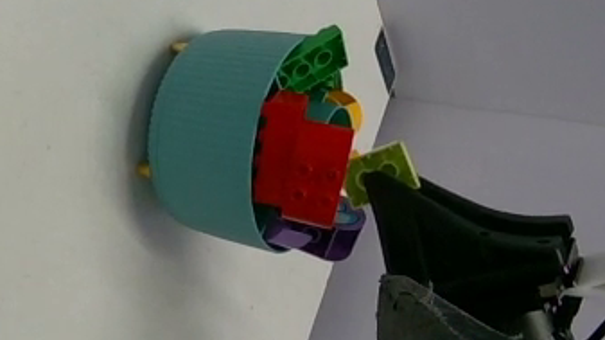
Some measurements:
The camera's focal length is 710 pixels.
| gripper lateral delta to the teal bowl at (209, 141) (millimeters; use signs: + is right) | 7 |
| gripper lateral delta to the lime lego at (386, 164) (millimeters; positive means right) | 120 |
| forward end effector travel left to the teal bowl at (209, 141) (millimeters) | 226 |
